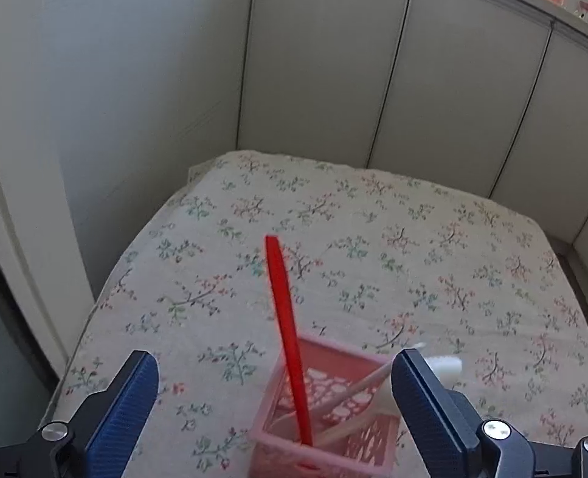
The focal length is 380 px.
<question>How far back from the lens is the spot at pixel (146, 72) in m?</question>
<answer>About 0.510 metres</answer>
<question>How far back from the lens is the spot at pixel (138, 261) in m?</question>
<answer>About 0.355 metres</answer>
<question>How far back from the lens is the spot at pixel (467, 391) in m?</question>
<answer>About 0.318 metres</answer>
<question>How far back from the lens is the spot at pixel (78, 381) in m?</question>
<answer>About 0.250 metres</answer>
<question>How far back from the lens is the spot at pixel (495, 285) in m?</question>
<answer>About 0.453 metres</answer>
<question>How far back from the lens is the spot at pixel (229, 408) in m?</question>
<answer>About 0.274 metres</answer>
<question>I want to know how far the spot at pixel (448, 4) is from the spot at pixel (138, 261). Measure in m.</question>
<answer>About 0.924 metres</answer>
